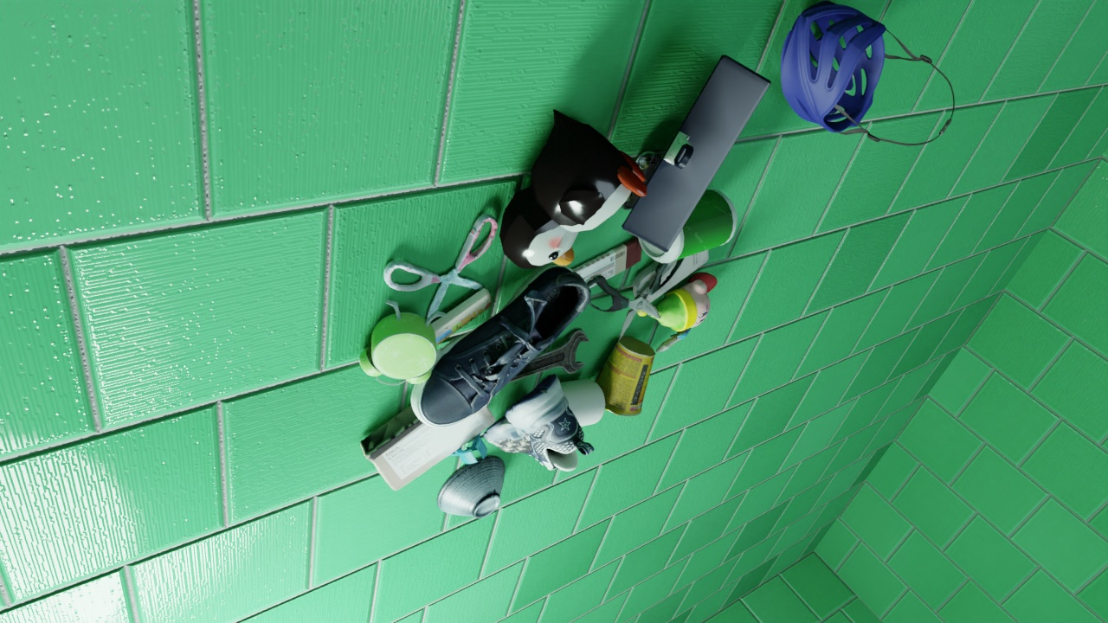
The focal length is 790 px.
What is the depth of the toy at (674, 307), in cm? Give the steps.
Opposite edges: (713, 275), (657, 351)
Real size across the line of sight ≈ 16.2 cm
Size in pixels = √((713 − 657)² + (351 − 275)²) = 94 px
Distance = focal length × real size / size in pixels = 790 × 16.2 / 94 = 136.1 cm
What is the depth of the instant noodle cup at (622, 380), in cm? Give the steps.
Opposite edges: (633, 337), (614, 413)
Real size across the line of sight ≈ 13.5 cm
Size in pixels = √((633 − 614)² + (413 − 337)²) = 78 px
Distance = focal length × real size / size in pixels = 790 × 13.5 / 78 = 136.7 cm
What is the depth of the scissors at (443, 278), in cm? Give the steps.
Opposite edges: (384, 282), (498, 224)
Real size across the line of sight ≈ 16.0 cm
Size in pixels = √((498 − 384)² + (282 − 224)²) = 128 px
Distance = focal length × real size / size in pixels = 790 × 16.0 / 128 = 98.8 cm
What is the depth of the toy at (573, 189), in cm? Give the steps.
Opposite edges: (593, 127), (523, 269)
Real size across the line of sight ≈ 19.1 cm
Size in pixels = √((593 − 523)² + (269 − 127)²) = 158 px
Distance = focal length × real size / size in pixels = 790 × 19.1 / 158 = 95.5 cm
